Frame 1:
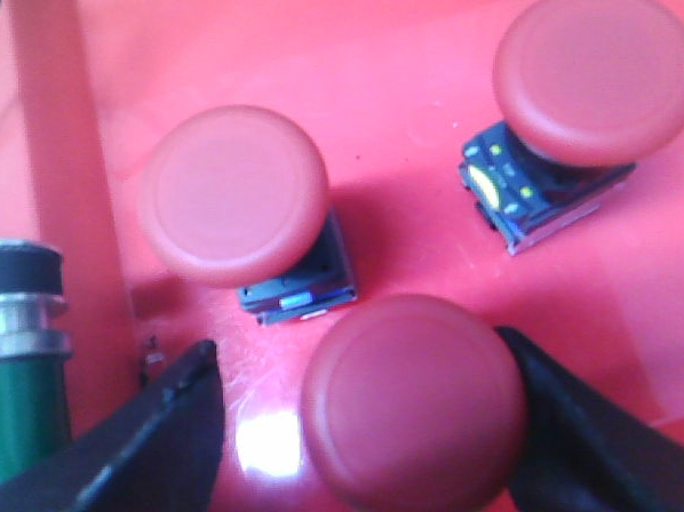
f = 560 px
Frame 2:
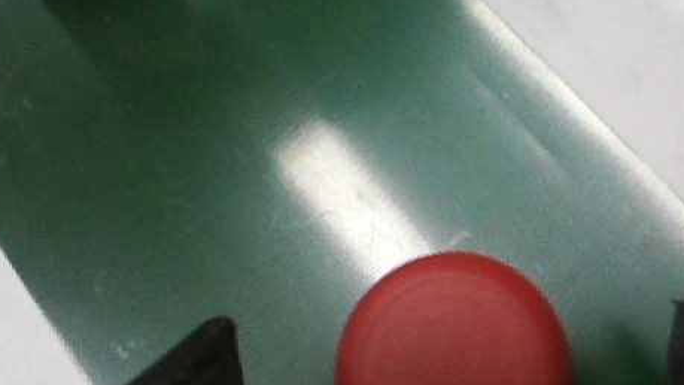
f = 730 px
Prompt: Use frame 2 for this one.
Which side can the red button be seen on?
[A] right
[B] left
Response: [A] right

